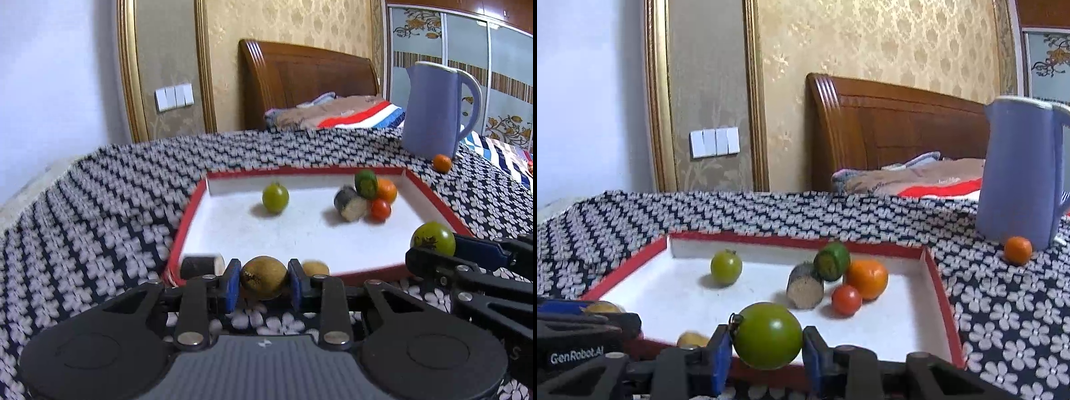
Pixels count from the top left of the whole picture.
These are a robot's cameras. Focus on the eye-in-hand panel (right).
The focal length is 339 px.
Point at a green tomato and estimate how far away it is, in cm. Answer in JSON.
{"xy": [768, 335], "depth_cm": 13.4}
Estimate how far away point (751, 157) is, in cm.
120.6
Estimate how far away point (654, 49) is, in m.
0.90
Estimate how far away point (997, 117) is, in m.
0.41
